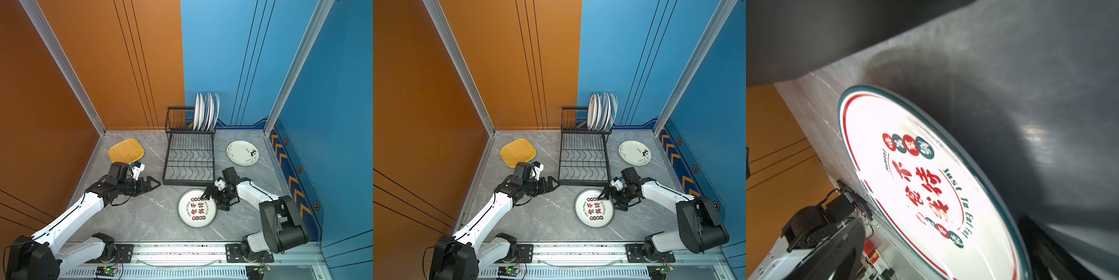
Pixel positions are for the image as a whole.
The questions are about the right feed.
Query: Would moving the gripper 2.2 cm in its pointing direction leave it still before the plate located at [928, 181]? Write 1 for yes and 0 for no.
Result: 1
